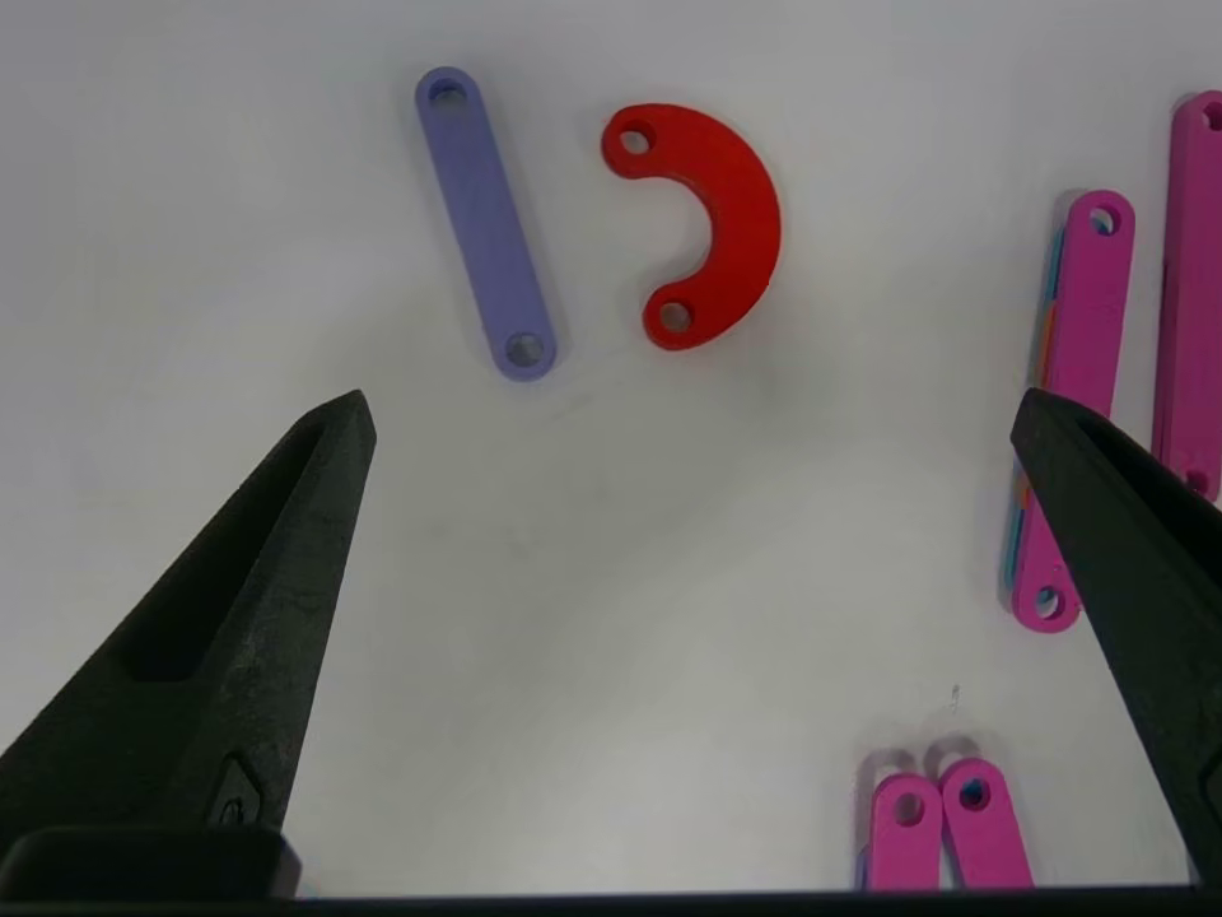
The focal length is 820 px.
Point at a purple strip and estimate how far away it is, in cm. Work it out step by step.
Pixel: (484, 224)
Edges: (438, 68), (534, 379)
Span in pixels = √((534 − 438)² + (379 − 68)²) = 325 px
Real span ≈ 8.7 cm
Distance = focal length × real span / span in pixels = 820 × 8.7 / 325 = 22.0 cm
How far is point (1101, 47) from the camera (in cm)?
25.2
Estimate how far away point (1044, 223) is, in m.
0.249
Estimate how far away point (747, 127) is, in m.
0.240
